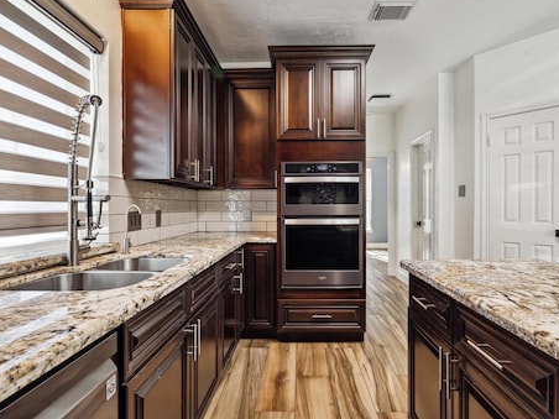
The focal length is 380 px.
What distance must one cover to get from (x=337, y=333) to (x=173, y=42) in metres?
2.47

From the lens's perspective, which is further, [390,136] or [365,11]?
[390,136]

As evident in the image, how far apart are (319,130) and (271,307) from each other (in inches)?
60.9

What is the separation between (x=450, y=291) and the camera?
1289mm

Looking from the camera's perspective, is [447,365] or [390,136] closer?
[447,365]

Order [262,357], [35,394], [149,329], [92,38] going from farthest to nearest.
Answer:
1. [262,357]
2. [92,38]
3. [149,329]
4. [35,394]

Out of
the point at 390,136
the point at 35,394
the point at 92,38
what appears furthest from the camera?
the point at 390,136

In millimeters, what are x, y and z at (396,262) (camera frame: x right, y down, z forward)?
(1861, 843, 6012)

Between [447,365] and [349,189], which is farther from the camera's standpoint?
[349,189]

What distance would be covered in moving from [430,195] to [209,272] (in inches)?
148

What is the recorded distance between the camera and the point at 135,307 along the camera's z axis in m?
1.10

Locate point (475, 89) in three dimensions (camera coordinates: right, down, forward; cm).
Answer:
(197, -120, 376)

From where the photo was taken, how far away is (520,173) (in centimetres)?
351

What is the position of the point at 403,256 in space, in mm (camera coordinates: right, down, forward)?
(1913, 720, 5806)

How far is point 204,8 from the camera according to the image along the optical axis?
116 inches

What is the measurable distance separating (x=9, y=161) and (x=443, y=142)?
13.4ft

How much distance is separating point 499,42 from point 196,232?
3.41 m

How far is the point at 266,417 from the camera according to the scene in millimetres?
2109

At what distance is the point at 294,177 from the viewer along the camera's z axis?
3170mm

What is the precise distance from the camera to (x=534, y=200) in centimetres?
340

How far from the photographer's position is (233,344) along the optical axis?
2874 mm

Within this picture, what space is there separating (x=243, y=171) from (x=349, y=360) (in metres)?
1.91

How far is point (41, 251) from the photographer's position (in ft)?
5.84
